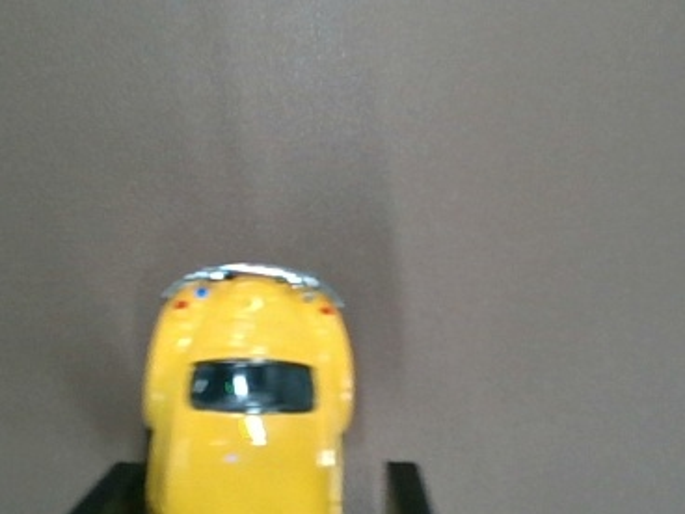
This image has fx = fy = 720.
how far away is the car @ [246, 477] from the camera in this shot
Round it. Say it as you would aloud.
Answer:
Six inches
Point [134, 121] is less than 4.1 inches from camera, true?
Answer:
No
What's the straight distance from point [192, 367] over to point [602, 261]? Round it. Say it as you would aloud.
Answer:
Four inches
